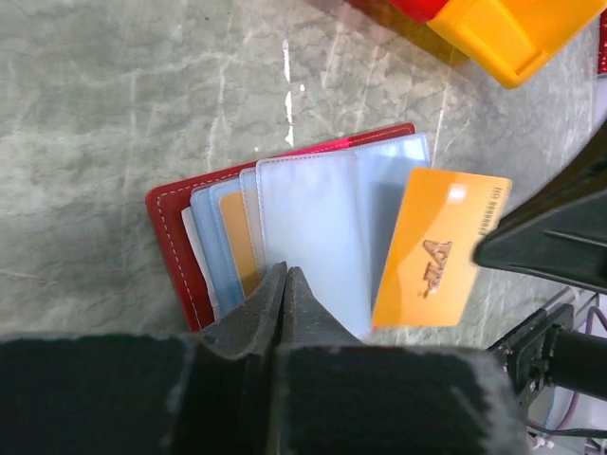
### If a hand at the photo's centre retreats from the red cover near column 172, row 238, does it go left or right?
right

### Is it false that the orange credit card near column 438, row 248 sits right of the photo's centre?
no

